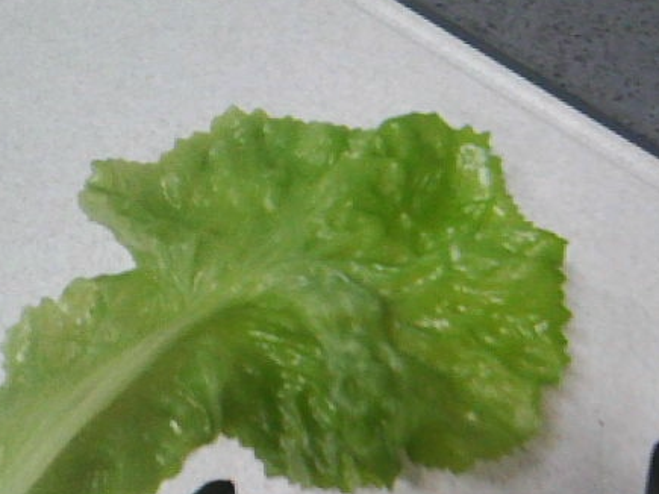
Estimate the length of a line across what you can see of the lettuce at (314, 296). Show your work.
Physical size ≈ 14.0 cm
Endpoints: (5, 343), (564, 259)
Apparent size = √((564 − 5)² + (343 − 259)²) = 565 px
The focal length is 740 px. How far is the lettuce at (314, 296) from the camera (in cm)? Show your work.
Depth = focal length × physical size ÷ apparent size = 740 × 14.0 ÷ 565 = 18.3 cm
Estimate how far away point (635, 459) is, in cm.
20.2
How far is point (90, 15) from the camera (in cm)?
23.1
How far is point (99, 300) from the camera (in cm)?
18.1
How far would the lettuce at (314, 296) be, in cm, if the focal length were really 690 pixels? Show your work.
Depth = focal length × physical size ÷ apparent size = 690 × 14.0 ÷ 565 = 17.1 cm
